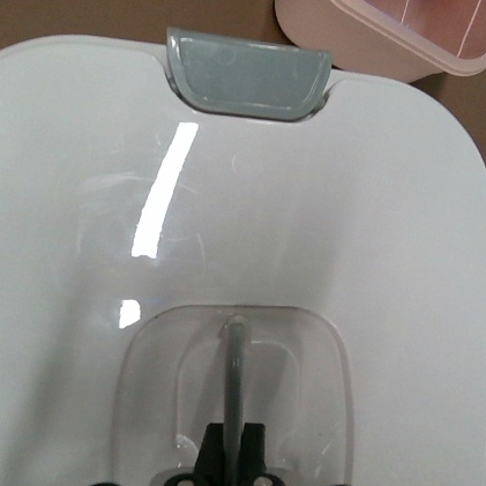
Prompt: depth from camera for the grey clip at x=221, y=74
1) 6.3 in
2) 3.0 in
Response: 1

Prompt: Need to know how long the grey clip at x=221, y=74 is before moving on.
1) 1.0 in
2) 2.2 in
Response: 2

